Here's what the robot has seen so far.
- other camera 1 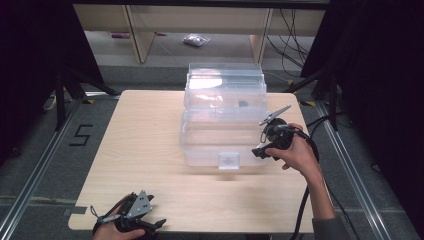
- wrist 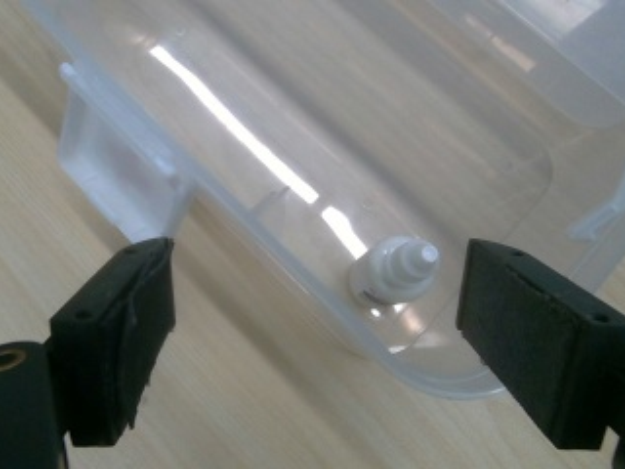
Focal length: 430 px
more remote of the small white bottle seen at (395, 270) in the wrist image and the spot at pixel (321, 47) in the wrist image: The spot at pixel (321, 47) in the wrist image
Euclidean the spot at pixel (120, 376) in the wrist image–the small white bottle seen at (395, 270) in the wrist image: 0.13 m
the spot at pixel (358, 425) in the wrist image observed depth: 0.23 m
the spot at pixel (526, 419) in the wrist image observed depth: 0.24 m
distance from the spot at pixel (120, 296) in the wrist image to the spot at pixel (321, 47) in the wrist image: 0.24 m
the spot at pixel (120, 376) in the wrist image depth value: 0.07 m
